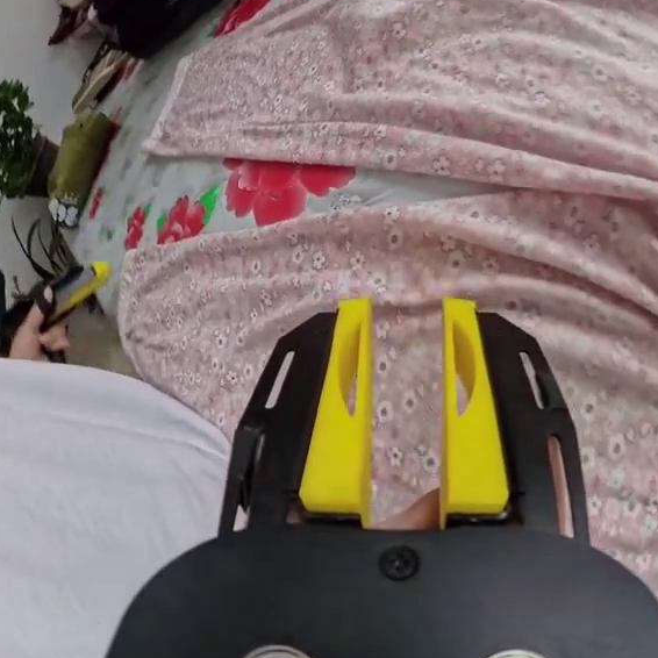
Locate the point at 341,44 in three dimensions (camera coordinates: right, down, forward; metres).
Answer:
(0.000, -0.329, 0.293)

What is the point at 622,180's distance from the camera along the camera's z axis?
5.31 inches

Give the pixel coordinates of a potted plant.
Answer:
[8, 142]

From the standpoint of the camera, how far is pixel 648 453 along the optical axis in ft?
0.457

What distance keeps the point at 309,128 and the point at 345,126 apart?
49 mm

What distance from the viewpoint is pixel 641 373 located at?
145mm

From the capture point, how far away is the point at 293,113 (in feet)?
1.053

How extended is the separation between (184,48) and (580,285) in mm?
922

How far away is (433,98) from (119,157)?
0.836 metres

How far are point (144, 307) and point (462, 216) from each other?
1.603ft

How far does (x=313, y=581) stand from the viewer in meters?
0.045

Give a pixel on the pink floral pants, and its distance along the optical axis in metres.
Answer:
(572, 124), 0.164 metres

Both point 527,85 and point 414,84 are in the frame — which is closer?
point 527,85

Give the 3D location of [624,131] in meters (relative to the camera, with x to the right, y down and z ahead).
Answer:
(0.203, -0.139, 0.139)

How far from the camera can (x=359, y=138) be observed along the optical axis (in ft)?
0.879

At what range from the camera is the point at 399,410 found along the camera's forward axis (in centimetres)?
24.4

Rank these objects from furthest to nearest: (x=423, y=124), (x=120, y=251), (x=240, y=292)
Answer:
(x=120, y=251) > (x=240, y=292) > (x=423, y=124)

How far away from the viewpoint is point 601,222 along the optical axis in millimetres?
157
